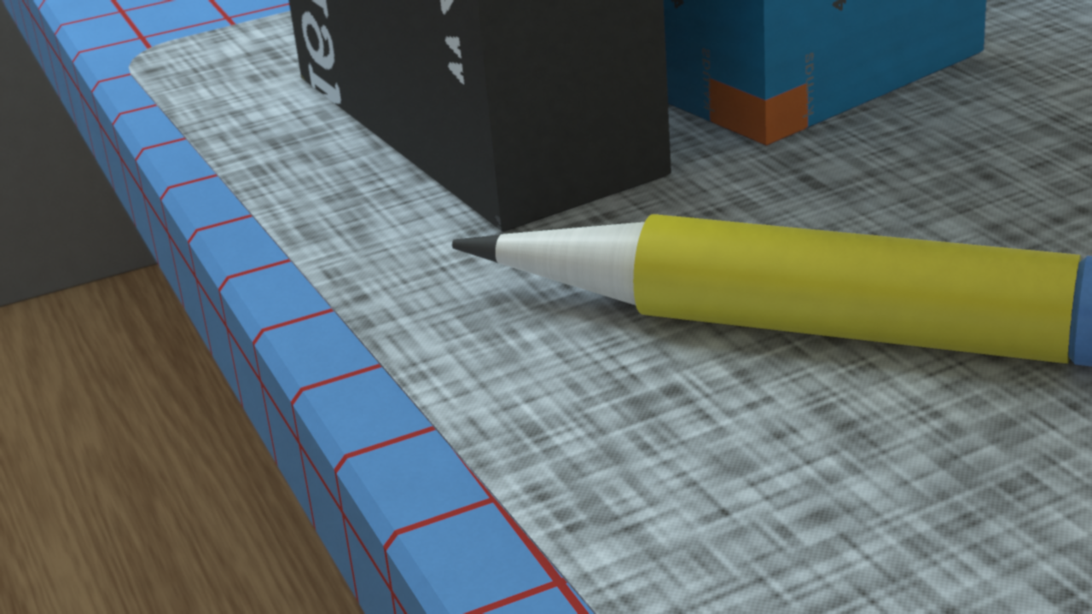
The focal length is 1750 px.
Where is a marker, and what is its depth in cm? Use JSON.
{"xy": [822, 282], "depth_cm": 27.1}
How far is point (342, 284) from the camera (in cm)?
30.9
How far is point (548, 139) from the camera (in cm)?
31.6
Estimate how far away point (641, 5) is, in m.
0.32
